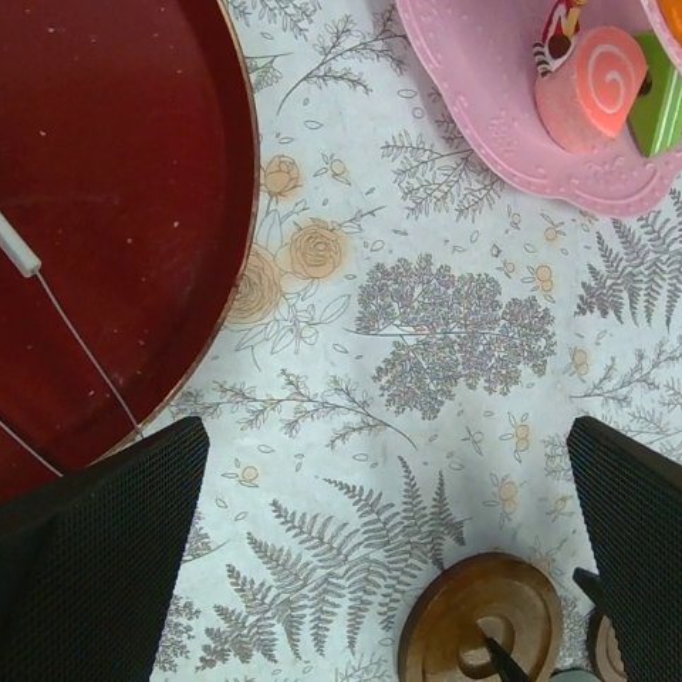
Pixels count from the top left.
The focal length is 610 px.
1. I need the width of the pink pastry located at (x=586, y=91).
About 0.047 m, judging by the image.
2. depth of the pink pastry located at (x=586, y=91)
Approximately 0.322 m.
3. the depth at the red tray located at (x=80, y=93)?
Somewhere near 0.253 m.
